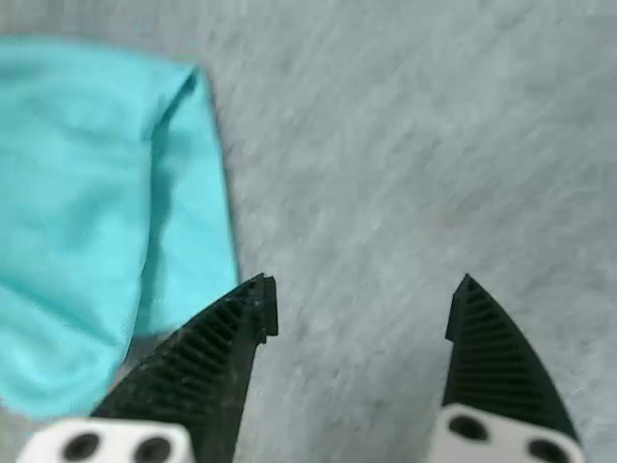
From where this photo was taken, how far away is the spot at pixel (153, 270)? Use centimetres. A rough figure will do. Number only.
21
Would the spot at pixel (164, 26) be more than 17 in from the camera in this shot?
No.
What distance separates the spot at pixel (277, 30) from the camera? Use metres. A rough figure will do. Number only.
0.19
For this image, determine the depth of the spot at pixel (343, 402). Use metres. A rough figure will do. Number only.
0.25
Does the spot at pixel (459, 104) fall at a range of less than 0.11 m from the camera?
No.
